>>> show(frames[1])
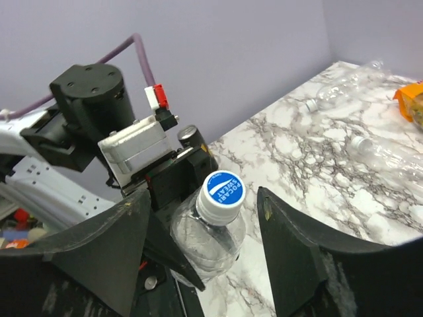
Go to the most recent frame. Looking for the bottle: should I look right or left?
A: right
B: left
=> A: right
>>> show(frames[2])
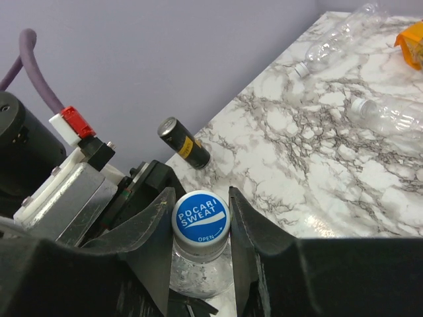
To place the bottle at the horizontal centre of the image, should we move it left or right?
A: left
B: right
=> A: left
